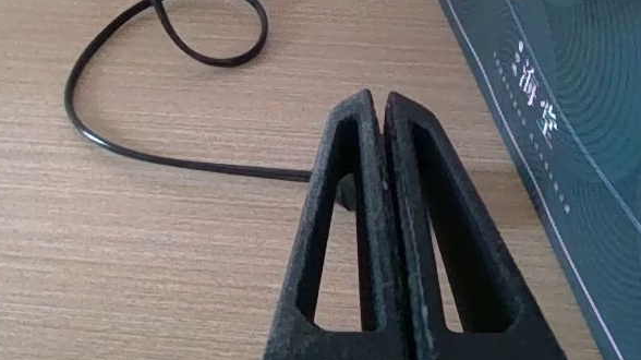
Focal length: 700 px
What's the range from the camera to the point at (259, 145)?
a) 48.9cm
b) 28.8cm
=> b
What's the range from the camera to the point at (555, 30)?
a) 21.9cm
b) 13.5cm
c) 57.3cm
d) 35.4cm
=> a
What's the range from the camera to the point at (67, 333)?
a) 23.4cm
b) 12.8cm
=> a
